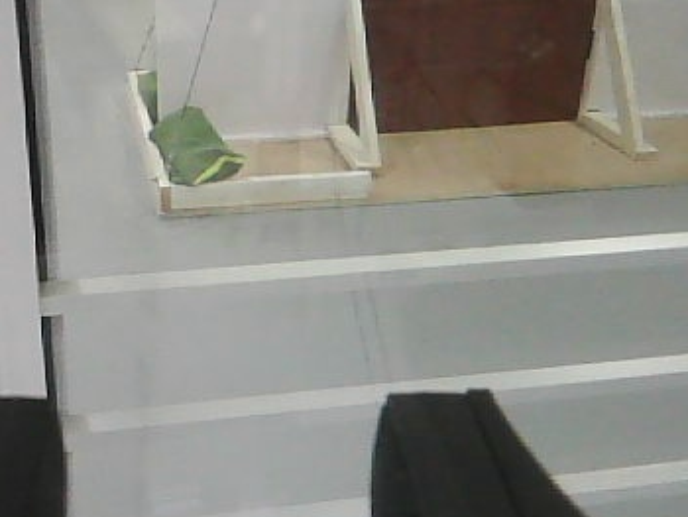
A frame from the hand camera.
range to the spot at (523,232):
42 centimeters.
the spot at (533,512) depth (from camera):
9 centimeters.
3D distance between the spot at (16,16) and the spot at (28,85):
4 centimeters.
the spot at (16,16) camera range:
32 centimeters.
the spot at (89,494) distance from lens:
41 centimeters.
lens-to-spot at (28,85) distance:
36 centimeters.
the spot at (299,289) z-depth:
41 centimeters.
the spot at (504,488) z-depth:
10 centimeters.
